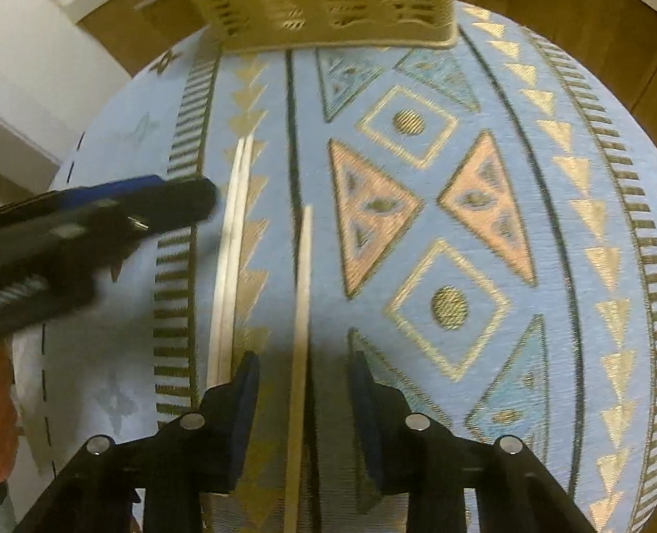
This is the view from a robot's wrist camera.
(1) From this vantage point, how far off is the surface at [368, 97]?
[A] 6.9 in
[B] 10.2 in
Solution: [A]
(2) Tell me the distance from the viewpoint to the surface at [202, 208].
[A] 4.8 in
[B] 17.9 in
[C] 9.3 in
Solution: [A]
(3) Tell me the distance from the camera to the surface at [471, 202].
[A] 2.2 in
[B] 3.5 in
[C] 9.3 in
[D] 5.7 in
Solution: [D]
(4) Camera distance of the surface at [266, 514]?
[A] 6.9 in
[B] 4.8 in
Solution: [B]
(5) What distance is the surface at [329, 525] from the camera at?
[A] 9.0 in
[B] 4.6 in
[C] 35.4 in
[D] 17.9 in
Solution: [B]
